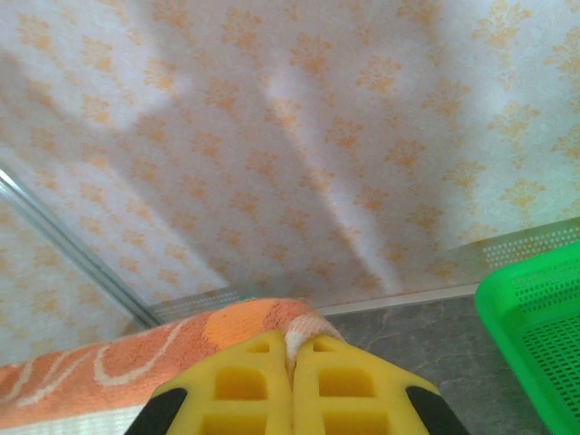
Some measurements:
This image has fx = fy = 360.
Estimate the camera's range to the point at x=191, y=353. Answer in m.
0.126

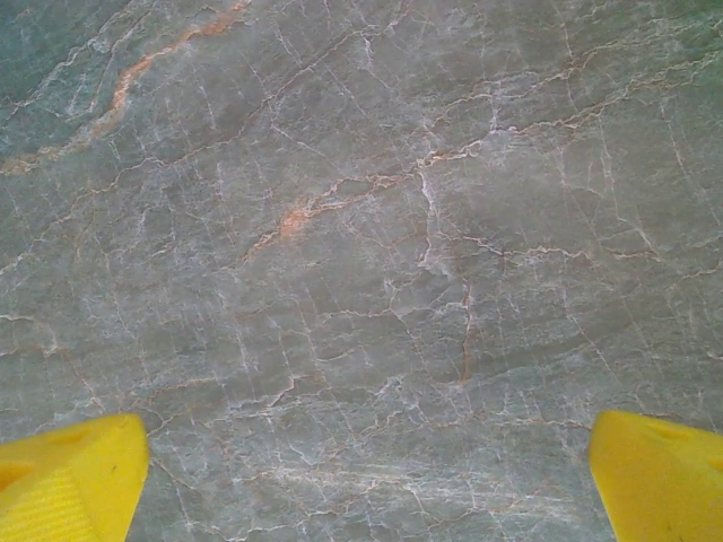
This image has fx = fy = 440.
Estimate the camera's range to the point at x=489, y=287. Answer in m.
0.182

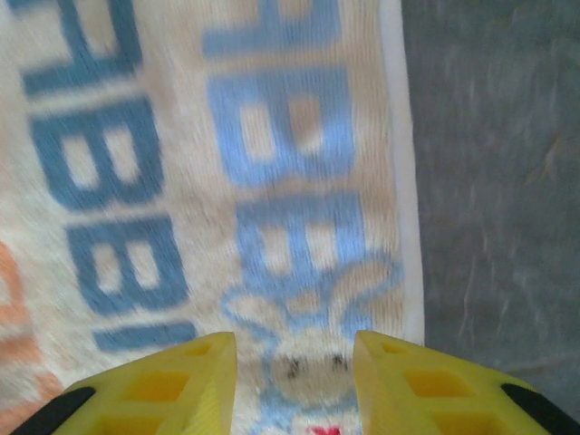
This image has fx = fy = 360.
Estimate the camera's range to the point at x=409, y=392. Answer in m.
0.062

